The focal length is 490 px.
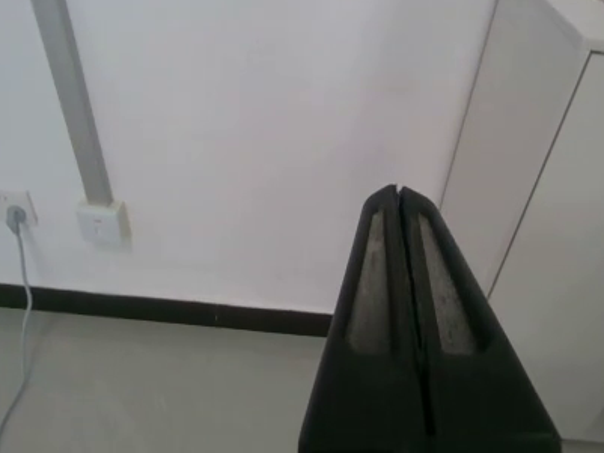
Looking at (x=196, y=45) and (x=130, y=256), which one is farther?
(x=130, y=256)

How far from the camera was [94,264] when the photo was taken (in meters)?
0.81

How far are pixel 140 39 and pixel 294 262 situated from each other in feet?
1.23

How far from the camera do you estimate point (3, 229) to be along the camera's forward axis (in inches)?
30.69

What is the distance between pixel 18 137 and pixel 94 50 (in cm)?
17.4

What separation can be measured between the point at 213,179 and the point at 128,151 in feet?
0.38

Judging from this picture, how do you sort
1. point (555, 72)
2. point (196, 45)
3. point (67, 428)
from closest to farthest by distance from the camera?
point (555, 72), point (196, 45), point (67, 428)

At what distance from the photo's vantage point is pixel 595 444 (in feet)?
2.47

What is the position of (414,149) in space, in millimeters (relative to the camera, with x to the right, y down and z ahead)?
(151, -102, 637)

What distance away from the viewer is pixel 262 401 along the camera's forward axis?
0.78 m

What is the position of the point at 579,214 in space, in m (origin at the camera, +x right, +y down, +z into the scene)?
(0.242, -0.010, 0.401)

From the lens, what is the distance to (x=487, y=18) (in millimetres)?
532

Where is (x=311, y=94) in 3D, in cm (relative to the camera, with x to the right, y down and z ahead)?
(1.3, -16.5, 60.9)

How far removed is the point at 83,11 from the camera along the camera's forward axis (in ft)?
1.90

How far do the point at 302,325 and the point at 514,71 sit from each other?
555 mm

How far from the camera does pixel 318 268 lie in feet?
2.56

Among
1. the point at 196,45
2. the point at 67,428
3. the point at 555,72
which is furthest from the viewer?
the point at 67,428

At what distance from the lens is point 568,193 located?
0.39 metres

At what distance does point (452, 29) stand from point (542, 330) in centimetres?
35.4

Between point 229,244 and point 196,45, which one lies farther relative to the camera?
point 229,244

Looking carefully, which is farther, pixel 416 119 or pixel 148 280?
pixel 148 280

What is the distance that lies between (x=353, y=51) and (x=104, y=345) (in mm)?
613

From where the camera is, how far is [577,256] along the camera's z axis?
1.416ft
